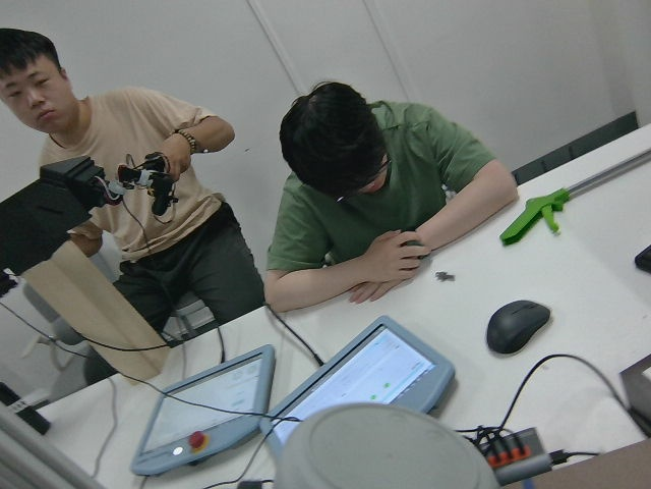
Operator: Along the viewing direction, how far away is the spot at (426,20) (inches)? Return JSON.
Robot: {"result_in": 78.8}
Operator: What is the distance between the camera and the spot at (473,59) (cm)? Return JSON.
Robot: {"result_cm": 208.6}
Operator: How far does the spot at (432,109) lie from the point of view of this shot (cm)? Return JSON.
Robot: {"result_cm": 110.5}
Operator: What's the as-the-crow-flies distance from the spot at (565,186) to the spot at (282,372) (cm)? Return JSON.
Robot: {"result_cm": 68.8}
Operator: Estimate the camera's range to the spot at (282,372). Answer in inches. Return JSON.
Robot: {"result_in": 37.6}
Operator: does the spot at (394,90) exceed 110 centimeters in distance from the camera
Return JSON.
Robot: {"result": true}
